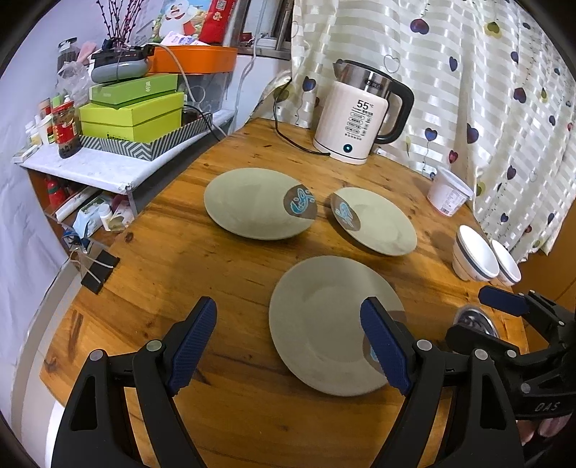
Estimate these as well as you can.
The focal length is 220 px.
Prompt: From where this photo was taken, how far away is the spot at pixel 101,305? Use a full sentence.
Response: The distance between the lens and the spot at pixel 101,305 is 15.5cm.

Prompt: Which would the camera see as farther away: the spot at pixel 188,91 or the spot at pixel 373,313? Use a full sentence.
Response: Of the pair the spot at pixel 188,91 and the spot at pixel 373,313, the one farther out is the spot at pixel 188,91.

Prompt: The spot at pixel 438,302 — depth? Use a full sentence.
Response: Relative to the camera, the spot at pixel 438,302 sits at a depth of 25.0cm.

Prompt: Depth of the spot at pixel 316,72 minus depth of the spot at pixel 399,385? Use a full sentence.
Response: The difference in camera distance, the spot at pixel 316,72 minus the spot at pixel 399,385, is 41.0cm.

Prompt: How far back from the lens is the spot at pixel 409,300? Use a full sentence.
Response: From where the picture was taken, the spot at pixel 409,300 is about 24.5cm away.

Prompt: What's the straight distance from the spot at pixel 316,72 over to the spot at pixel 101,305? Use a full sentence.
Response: The direct distance between the spot at pixel 316,72 and the spot at pixel 101,305 works out to 66.7cm.

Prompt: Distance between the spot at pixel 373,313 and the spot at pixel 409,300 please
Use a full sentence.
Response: The 3D distance between the spot at pixel 373,313 and the spot at pixel 409,300 comes to 19.0cm.

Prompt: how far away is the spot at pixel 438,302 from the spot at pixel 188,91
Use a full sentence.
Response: Measured in 3D, the distance from the spot at pixel 188,91 to the spot at pixel 438,302 is 67.3cm.

